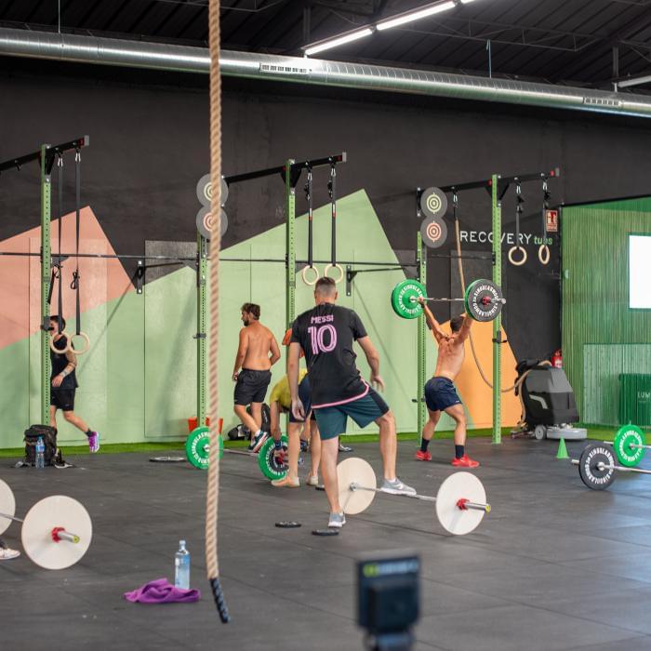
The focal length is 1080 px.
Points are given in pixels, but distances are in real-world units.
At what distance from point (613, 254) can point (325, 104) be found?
352 cm

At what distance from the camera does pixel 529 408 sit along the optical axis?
1105cm

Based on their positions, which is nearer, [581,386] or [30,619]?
[30,619]

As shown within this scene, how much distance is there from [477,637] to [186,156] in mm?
7768

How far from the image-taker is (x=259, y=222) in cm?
1089

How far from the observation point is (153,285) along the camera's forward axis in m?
10.5

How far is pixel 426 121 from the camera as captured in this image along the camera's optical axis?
38.7ft

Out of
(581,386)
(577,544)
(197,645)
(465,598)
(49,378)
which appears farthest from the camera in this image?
(581,386)

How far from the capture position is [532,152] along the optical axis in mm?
12430

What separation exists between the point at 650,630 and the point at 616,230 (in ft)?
28.3

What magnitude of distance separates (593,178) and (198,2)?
18.0 ft

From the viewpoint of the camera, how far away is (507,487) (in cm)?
727

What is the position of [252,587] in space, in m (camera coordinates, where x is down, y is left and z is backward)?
(1.03, 0.29, -4.28)

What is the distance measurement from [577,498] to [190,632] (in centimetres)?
378

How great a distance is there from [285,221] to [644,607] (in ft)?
25.0

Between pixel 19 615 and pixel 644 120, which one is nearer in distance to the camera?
pixel 19 615

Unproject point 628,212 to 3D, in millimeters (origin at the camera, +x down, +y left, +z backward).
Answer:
(-1216, -3257, -11664)

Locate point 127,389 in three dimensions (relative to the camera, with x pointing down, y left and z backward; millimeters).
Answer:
(607, 1882, -10320)

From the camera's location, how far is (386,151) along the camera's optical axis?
11.5 m

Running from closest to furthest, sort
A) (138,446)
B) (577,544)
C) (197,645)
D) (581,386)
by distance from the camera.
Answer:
(197,645)
(577,544)
(138,446)
(581,386)

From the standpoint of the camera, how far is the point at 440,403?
818cm

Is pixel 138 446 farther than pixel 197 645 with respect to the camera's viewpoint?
Yes

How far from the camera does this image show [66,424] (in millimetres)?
10008
